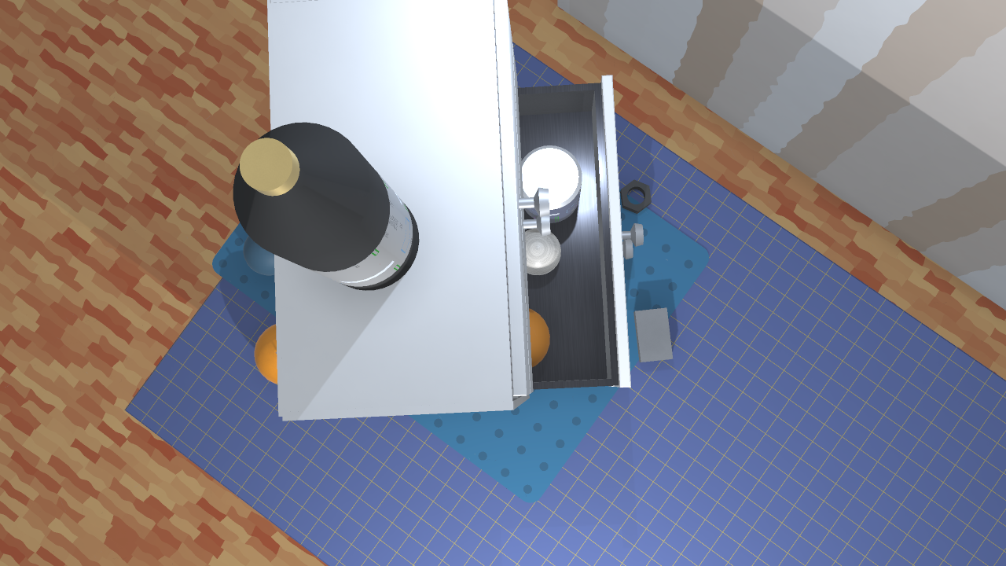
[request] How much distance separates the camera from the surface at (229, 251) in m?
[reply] 1.42
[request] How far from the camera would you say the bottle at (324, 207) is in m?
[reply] 0.61
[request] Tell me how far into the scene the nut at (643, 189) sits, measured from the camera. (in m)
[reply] 1.37
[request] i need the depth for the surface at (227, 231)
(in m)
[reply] 2.21
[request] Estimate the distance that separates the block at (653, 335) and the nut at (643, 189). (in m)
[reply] 0.20
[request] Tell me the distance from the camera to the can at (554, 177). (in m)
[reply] 1.15
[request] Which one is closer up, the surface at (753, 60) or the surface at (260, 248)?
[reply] surface at (260, 248)
